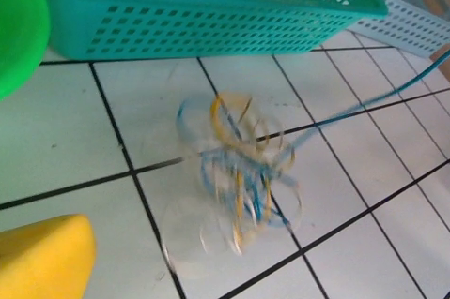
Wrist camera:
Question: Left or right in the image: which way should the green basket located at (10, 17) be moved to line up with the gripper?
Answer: right

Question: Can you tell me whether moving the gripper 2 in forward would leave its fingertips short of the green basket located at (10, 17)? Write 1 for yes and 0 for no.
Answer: 1

